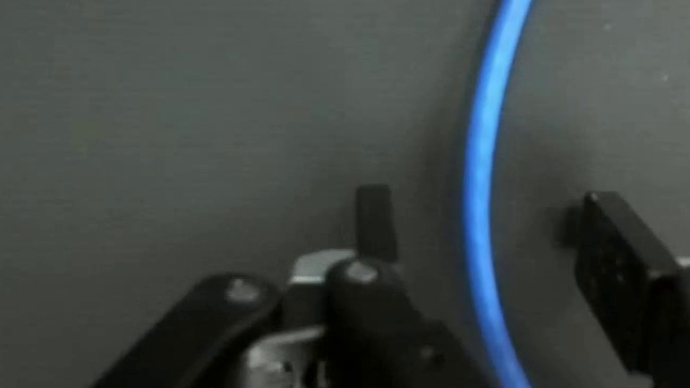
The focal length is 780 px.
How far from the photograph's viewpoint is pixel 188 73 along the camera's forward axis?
182mm

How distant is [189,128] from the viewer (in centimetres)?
18.6

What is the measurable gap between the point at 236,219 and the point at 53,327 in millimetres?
57

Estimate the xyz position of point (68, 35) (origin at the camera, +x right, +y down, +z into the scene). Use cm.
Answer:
(-6.5, -3.7, 18.3)

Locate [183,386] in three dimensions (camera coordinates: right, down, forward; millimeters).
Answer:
(-20, 24, 98)

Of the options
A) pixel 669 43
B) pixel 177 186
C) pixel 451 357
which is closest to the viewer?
pixel 451 357

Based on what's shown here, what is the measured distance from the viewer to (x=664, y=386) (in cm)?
12.5

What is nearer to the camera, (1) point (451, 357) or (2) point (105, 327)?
(1) point (451, 357)

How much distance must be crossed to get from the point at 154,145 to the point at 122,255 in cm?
3.0

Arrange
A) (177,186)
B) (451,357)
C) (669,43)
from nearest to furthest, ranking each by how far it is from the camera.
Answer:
(451,357), (669,43), (177,186)

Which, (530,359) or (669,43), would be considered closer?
(669,43)

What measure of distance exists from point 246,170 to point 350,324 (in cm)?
8.3

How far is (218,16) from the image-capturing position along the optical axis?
17.8cm

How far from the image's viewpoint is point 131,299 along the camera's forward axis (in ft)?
0.65

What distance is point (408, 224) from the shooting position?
0.18 m

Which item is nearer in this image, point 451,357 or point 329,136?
point 451,357

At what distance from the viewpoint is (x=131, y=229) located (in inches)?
7.63

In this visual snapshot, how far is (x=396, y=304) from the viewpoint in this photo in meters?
0.12

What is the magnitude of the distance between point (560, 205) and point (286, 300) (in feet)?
0.27

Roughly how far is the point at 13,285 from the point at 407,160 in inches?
4.15

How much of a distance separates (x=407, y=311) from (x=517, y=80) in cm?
7.9

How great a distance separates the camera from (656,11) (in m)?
0.17

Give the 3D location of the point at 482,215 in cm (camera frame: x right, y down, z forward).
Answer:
(3.1, 0.5, 17.6)
